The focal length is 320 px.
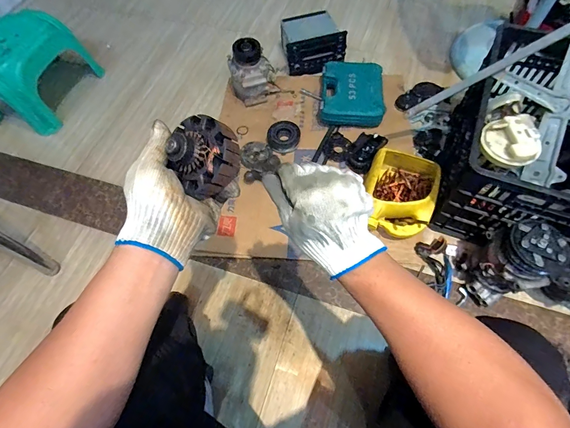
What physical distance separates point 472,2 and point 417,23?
28.3 centimetres

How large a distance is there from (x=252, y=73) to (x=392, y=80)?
0.51m

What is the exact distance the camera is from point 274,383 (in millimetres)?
737

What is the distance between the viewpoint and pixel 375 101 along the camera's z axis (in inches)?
41.05

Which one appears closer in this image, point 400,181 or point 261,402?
point 261,402

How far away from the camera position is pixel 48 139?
1.14m

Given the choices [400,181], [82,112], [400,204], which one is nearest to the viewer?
[400,204]

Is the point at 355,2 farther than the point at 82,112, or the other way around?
the point at 355,2

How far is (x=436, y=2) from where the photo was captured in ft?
4.56

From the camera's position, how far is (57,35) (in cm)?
110.2

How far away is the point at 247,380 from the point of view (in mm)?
744

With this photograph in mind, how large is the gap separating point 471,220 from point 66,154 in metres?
1.27

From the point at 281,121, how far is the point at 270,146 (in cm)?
9.1

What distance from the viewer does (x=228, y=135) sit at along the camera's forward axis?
0.32 metres

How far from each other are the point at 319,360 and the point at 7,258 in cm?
87.3

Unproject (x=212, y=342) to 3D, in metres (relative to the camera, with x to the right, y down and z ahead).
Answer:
(-0.178, 0.313, 0.783)

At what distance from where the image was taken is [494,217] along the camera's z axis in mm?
750

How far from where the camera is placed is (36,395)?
257mm

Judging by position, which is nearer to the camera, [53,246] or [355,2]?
[53,246]

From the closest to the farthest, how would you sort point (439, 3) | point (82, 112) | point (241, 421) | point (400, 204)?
point (241, 421), point (400, 204), point (82, 112), point (439, 3)

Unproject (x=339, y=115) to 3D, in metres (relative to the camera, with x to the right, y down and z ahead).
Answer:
(0.172, -0.314, 1.023)

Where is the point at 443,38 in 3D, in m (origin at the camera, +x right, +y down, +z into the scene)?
(0.621, -0.687, 1.259)

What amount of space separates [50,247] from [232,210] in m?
0.54
